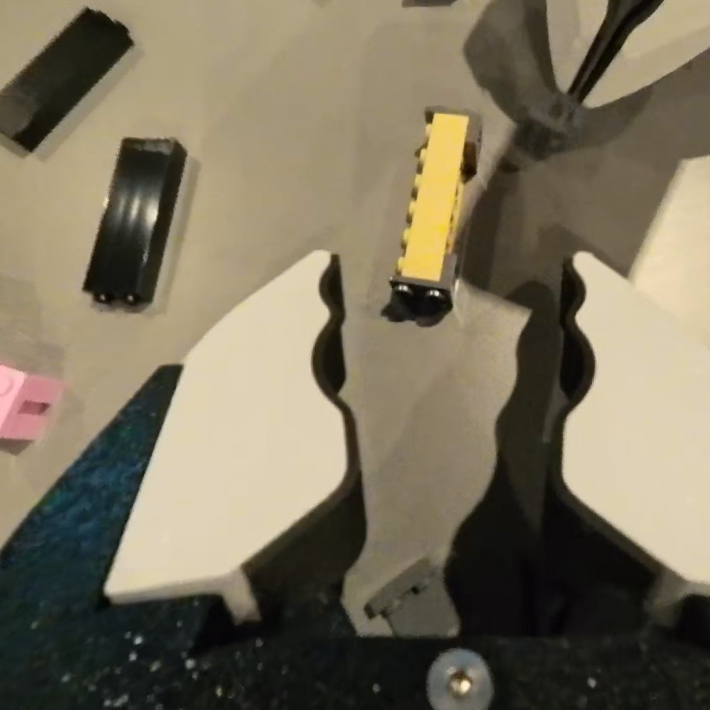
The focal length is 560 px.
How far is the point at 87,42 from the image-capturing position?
187 millimetres

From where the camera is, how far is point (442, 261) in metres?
0.137

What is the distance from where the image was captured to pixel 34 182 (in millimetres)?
188

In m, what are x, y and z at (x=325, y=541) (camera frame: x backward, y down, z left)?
(-0.075, 0.022, 0.002)

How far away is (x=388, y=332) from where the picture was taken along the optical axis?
15.4 centimetres

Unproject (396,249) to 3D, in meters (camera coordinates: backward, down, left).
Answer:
(-0.158, -0.032, -0.014)

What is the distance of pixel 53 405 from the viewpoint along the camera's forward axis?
171mm

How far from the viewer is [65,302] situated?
0.177m

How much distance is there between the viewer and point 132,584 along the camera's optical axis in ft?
0.228

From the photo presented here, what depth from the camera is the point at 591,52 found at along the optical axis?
0.127 m

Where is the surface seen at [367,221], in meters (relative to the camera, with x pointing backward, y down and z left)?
(-0.162, -0.041, -0.005)

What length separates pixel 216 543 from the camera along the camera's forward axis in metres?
0.072
